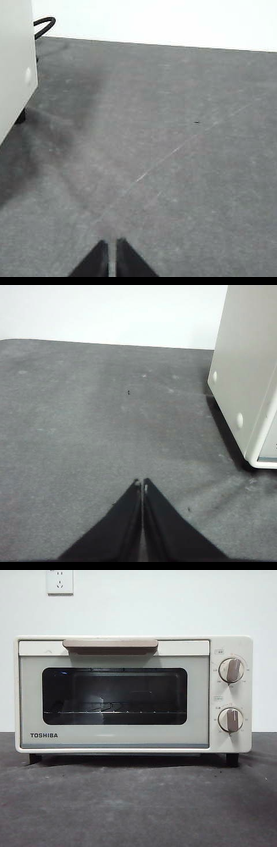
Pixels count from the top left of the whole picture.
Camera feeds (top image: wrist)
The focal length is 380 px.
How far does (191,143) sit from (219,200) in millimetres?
92

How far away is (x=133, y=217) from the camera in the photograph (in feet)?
0.99

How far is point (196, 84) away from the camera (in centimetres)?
54.7

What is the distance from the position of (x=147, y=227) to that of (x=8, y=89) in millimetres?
167

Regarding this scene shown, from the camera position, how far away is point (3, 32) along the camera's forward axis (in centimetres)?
30.6

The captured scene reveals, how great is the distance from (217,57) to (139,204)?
0.40 meters

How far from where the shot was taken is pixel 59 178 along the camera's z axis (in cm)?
33.6

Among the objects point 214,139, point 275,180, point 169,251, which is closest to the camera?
point 169,251

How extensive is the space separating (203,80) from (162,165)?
0.768ft

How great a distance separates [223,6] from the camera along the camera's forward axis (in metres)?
0.65

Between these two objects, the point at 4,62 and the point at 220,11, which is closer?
the point at 4,62

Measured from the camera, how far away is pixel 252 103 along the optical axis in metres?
0.50

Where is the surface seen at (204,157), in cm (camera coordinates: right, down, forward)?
(6.5, 1.9, 38.5)

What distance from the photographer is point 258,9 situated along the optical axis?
0.65 metres

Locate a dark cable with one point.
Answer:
[45,25]

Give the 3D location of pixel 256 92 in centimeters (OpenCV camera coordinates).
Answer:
(15.9, -6.3, 53.8)

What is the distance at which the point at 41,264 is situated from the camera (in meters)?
0.25

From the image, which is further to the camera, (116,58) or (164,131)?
(116,58)
